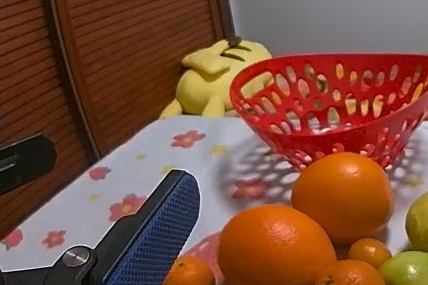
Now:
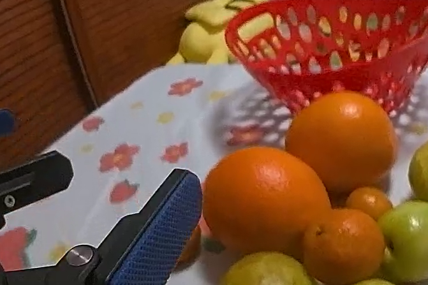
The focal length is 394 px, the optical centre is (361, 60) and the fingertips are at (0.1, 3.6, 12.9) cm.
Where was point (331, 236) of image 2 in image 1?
out of view
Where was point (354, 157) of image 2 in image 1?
[355, 212]
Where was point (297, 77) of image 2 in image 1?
[298, 135]
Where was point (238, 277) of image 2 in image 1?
out of view
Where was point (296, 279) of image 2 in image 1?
out of view
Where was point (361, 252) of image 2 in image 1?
out of view
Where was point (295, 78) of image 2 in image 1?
[297, 136]
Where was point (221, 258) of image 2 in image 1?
out of view
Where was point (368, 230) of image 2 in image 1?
[371, 278]
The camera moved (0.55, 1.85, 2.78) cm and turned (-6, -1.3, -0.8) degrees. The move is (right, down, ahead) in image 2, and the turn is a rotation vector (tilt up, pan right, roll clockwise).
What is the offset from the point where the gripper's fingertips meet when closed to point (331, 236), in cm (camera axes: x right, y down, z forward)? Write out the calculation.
Match in image 1: out of view, so can't triangulate
Estimated depth ~ 18.7 cm
Right of the camera ~ -1.5 cm
Down from the camera ~ 9.0 cm
Offset = (right, down, depth) - fingertips = (-1.5, 9.0, 18.7) - (0.1, 3.6, 12.9) = (-1.6, 5.4, 5.8) cm
Between the fingers? no
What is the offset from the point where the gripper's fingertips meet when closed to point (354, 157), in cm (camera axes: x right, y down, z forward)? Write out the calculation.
Match in image 1: (355, 212)
Lens distortion: small
With the camera's turn undone = (355, 212) rotated by (6, 1.3, 0.8) degrees = (362, 166)
Parallax in y = 166 - 157 = 9 px, too small to triangulate
Estimated depth ~ 27.0 cm
Right of the camera ~ -0.4 cm
Down from the camera ~ 6.8 cm
Offset = (right, down, depth) - fingertips = (-0.4, 6.8, 27.0) - (0.1, 3.6, 12.9) = (-0.5, 3.2, 14.1) cm
Between the fingers? no
